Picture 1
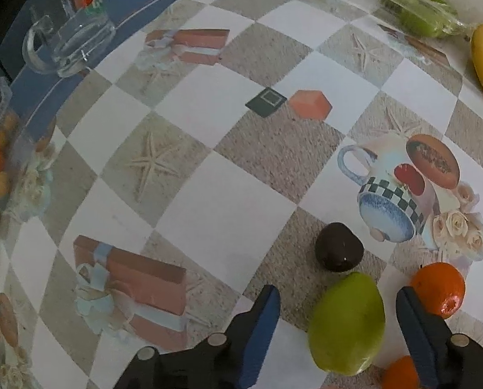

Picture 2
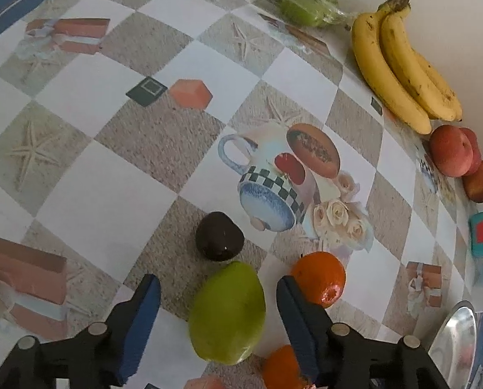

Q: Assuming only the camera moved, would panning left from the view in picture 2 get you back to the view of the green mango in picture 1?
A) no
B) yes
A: B
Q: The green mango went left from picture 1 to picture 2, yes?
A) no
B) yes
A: B
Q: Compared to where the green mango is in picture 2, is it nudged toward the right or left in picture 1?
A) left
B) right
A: B
